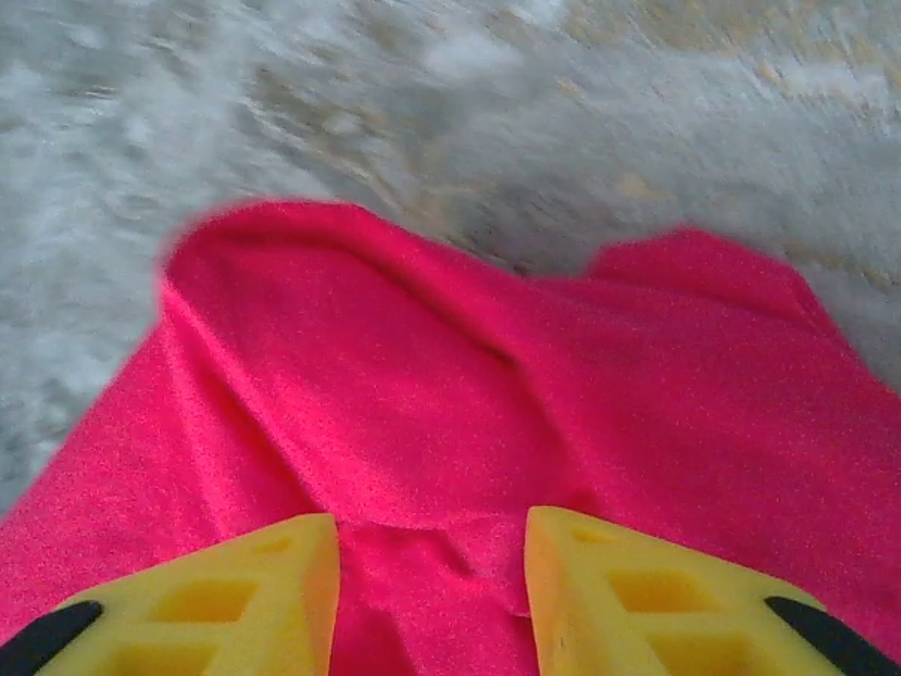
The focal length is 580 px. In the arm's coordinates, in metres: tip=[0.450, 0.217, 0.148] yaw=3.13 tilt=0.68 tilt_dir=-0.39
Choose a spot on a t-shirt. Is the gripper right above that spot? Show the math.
T-shirt: at (543, 393)
Spot straight below the gripper: (613, 395)
Offset right in the picture: about -0.017 m
Offset up in the picture: about 0.000 m
Picture right, in the arm's axes = (cos(yaw), sin(yaw)) = (cos(3.13), sin(3.13)) = (-1.000, 0.012)
Picture up, in the arm's axes = (-sin(yaw), cos(yaw)) = (-0.012, -1.000)
Move = offset right * picture right + offset up * picture up = -0.017 * (-1.000, 0.012) + 0.000 * (-0.012, -1.000) = (0.017, 0.000) m
Target = tip + move = (0.450, 0.217) + (0.017, 0.000) = (0.467, 0.217) m
Length of the move = sqrt(0.017^2 + 0.000^2) = 0.017 m
Lined up (within 0.02 m)? 0.017 < 0.02, so yes
